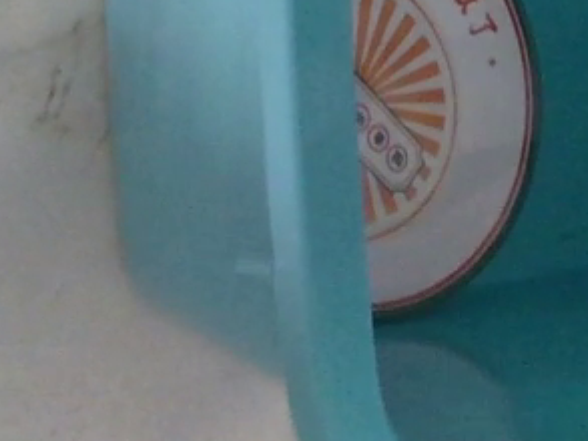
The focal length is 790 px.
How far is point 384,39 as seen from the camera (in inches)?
12.63

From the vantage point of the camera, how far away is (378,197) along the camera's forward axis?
0.321m

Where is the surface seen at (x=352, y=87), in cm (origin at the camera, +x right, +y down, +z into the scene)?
(1.0, -2.4, 14.1)

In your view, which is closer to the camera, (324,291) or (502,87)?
(324,291)

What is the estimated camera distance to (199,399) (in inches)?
12.75

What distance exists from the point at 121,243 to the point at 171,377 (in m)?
0.059

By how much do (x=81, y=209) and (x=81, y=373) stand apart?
6.2cm

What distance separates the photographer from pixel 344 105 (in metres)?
0.140

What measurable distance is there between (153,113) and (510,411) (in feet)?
0.458

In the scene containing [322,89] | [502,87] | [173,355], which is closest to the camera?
[322,89]

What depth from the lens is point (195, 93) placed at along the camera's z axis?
215 mm

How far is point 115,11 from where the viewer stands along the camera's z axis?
285 millimetres

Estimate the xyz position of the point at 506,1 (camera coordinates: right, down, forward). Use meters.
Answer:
(0.093, -0.096, 0.341)

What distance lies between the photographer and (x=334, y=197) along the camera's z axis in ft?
0.458

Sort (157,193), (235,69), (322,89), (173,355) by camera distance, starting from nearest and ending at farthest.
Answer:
(322,89) → (235,69) → (157,193) → (173,355)

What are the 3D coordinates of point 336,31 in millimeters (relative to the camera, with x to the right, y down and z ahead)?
(8, -33, 139)

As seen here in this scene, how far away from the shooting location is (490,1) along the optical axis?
1.111ft

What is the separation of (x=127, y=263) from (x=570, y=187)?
251mm

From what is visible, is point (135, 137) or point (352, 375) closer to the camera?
point (352, 375)

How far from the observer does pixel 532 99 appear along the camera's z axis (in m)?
0.352

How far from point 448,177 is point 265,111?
20.9 centimetres

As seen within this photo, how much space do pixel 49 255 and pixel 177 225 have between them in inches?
2.92

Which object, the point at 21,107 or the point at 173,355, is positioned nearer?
the point at 21,107
